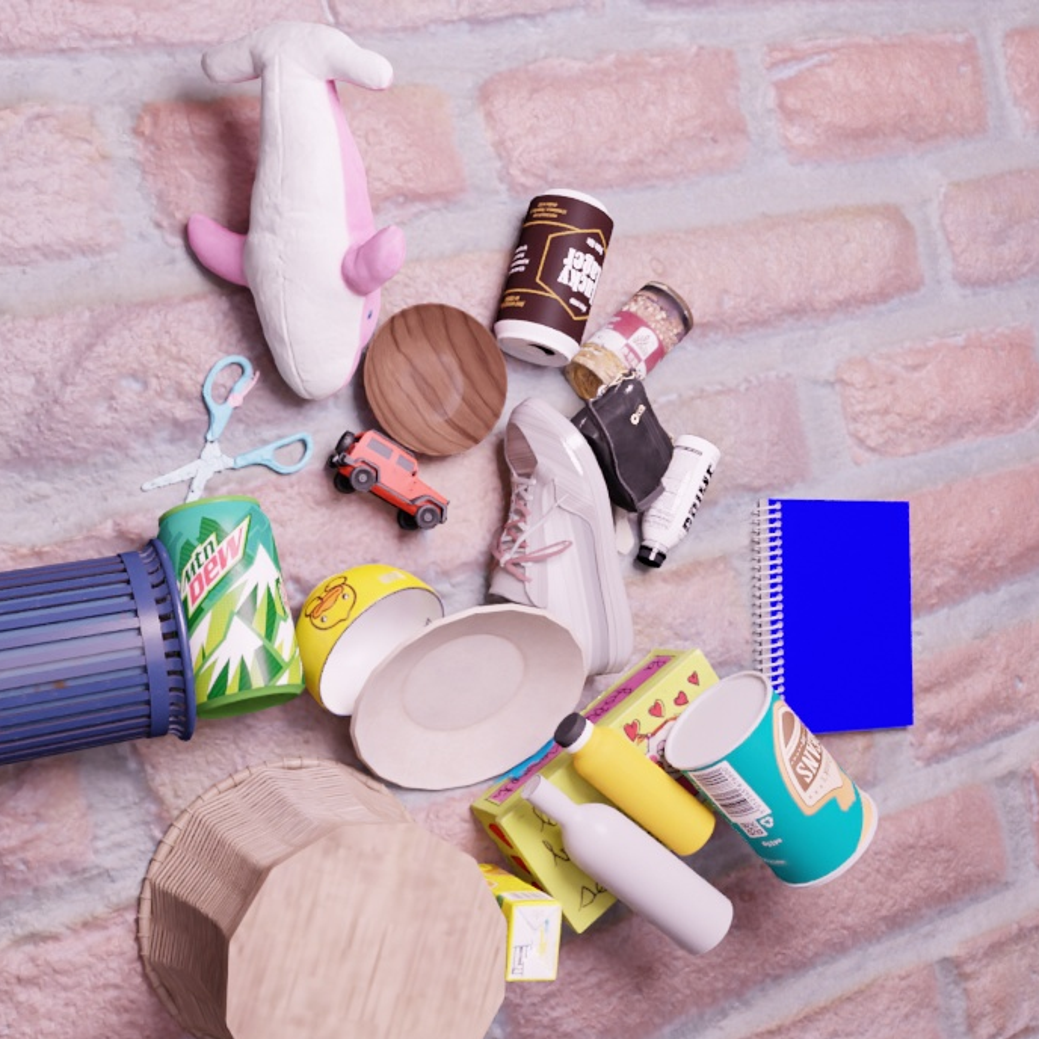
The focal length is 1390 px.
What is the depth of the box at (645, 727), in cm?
112.8
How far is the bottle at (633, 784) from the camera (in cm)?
106.7
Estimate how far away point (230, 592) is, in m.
0.939
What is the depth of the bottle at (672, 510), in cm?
117.7
